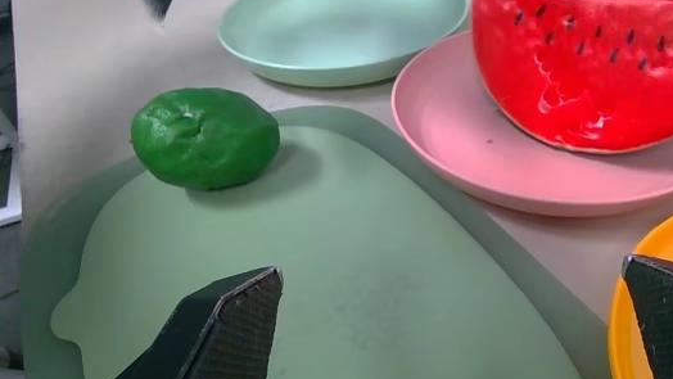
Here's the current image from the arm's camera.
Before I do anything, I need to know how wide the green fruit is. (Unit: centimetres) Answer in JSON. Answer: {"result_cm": 5.0}
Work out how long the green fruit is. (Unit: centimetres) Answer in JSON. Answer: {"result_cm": 7.1}
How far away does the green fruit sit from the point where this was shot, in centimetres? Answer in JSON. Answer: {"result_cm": 24.4}
